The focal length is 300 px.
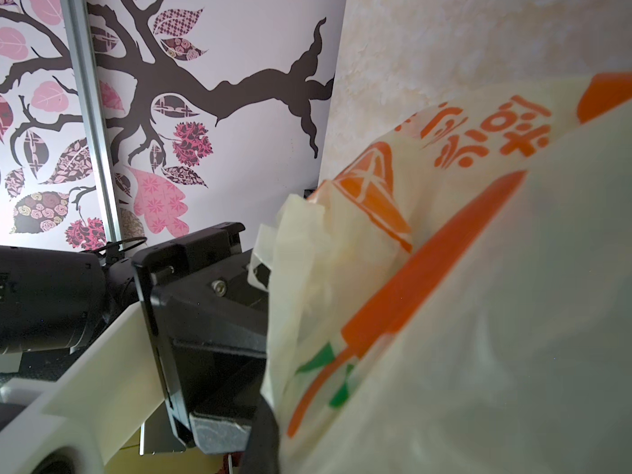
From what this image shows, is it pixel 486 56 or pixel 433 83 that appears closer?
pixel 486 56

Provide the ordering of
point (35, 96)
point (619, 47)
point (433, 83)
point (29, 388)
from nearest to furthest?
point (29, 388) → point (619, 47) → point (433, 83) → point (35, 96)

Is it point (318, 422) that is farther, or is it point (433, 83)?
point (433, 83)

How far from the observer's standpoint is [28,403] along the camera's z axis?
92 millimetres

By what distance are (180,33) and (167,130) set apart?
0.520 ft

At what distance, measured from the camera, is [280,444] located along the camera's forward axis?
2.77 inches

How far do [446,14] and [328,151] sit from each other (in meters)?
0.309

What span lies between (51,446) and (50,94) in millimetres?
596

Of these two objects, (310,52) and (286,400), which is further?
(310,52)

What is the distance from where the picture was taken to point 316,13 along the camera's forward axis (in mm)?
570

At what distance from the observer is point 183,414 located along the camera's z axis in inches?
5.53

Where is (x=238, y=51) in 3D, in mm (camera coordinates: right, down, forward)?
(-148, -324, 545)

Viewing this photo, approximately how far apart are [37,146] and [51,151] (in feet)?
0.073

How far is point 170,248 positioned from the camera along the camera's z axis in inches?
5.62

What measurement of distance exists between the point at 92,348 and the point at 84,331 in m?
0.075

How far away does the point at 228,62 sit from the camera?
546mm

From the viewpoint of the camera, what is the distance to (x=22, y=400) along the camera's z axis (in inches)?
3.62

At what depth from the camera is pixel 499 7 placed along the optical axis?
296mm

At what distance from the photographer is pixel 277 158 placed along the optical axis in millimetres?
674

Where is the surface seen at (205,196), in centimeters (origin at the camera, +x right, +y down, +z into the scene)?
(-25.0, -8.5, 64.8)

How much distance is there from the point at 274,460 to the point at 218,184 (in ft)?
2.094

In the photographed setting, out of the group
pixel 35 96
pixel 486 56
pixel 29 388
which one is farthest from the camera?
pixel 35 96

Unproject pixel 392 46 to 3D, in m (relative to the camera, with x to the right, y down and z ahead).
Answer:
(0.102, -0.247, 0.431)
